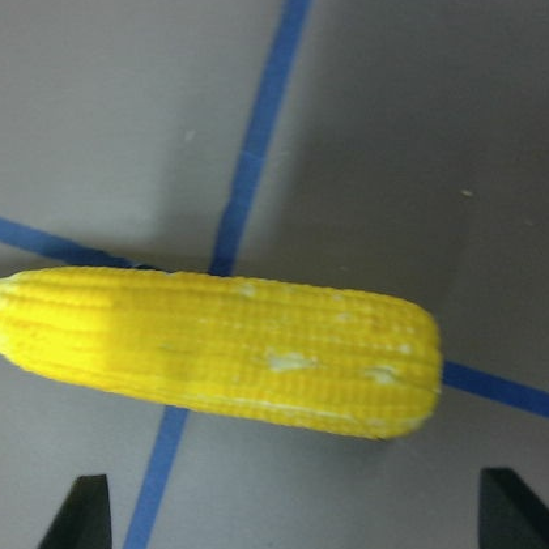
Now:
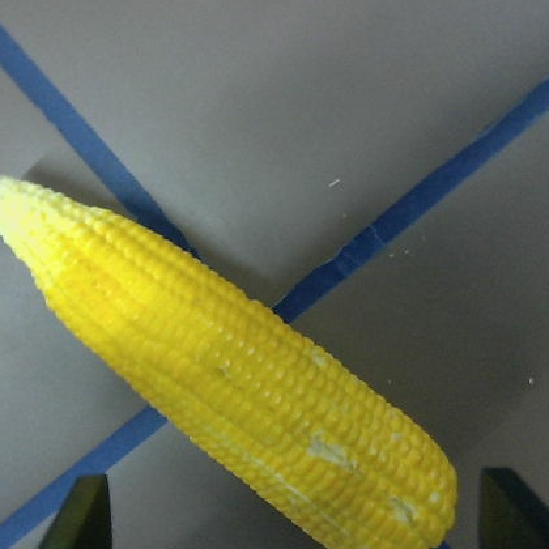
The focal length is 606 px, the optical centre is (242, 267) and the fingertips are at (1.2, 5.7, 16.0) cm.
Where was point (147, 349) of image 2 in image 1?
[101, 361]
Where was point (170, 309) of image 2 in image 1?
[98, 321]
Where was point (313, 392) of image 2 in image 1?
[250, 321]
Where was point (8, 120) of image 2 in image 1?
out of view
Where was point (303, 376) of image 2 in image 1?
[235, 312]
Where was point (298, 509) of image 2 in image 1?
[302, 418]
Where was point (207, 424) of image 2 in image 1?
[183, 392]
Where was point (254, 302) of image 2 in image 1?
[173, 275]
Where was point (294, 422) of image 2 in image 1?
[245, 353]
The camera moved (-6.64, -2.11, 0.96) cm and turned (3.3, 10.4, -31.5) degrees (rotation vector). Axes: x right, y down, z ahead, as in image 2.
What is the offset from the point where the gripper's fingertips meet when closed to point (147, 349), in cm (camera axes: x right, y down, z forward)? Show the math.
In image 1: (101, 361)
Lens distortion: small
Without the rotation = (101, 361) rotated by (-3.3, -10.4, 31.5) degrees = (-59, 277)
Shift in x = -59 - 147 = -206 px
Pixels from centre = -59 - 242 = -301 px
Depth = (focal length · move right - pixels from centre · move ahead) / shift = (606 · (-6.64) - (-301) · 0.96) / (-206) = (-4023.84 - (-288.96)) / (-206) = -3734.88 / (-206) = 18.1 cm
Right of the camera = (x - centre x) · depth / focal length = (147 - 242) · 18.1 / 606 = -2.8 cm
Down from the camera = (y - centre y) · depth / focal length = (349 - 267) · 18.1 / 606 = 2.4 cm
From the fingertips = (right, down, depth) - fingertips = (-2.8, 2.4, 18.1) - (1.2, 5.7, 16.0) = (-4.0, -3.3, 2.1) cm
Is that point where the fingertips would close? no
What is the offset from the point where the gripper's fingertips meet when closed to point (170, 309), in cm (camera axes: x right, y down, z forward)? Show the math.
In image 1: (98, 321)
Lens distortion: small
Without the rotation = (98, 321) rotated by (-3.3, -10.4, 31.5) degrees = (-37, 239)
Shift in x = -37 - 170 = -207 px
Pixels from centre = -37 - 242 = -279 px
Depth = (focal length · move right - pixels from centre · move ahead) / shift = (606 · (-6.64) - (-279) · 0.96) / (-207) = (-4023.84 - (-267.84)) / (-207) = -3756 / (-207) = 18.1 cm
Right of the camera = (x - centre x) · depth / focal length = (170 - 242) · 18.1 / 606 = -2.2 cm
Down from the camera = (y - centre y) · depth / focal length = (309 - 267) · 18.1 / 606 = 1.3 cm
From the fingertips = (right, down, depth) - fingertips = (-2.2, 1.3, 18.1) - (1.2, 5.7, 16.0) = (-3.4, -4.4, 2.1) cm
Is that point where the fingertips would close? no
